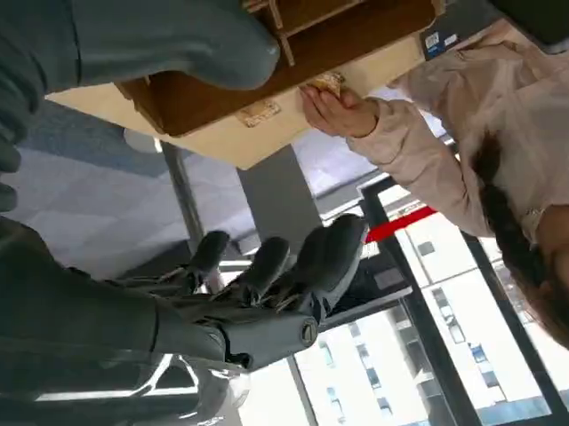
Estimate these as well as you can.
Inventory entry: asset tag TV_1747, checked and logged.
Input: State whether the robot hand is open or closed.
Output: The dark robot hand is open, with its fingers extended.
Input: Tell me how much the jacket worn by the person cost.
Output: I can't tell what the jacket cost from a photo.
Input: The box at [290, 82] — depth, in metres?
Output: About 0.25 m
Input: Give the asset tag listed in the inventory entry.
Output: The asset tag is TV_1747.
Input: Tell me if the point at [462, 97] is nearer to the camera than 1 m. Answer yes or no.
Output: Yes
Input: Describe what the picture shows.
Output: A dark robotic hand with extended fingers is seen near a brown divided tray, while a person in a pale pink jacket reaches toward small packaged items on a light surface, with large windows in the background.
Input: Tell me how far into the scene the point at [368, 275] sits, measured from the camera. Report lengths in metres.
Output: About 1.17 m
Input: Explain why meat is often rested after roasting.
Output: Resting lets the juices settle back through the meat, so less is lost when it is sliced.
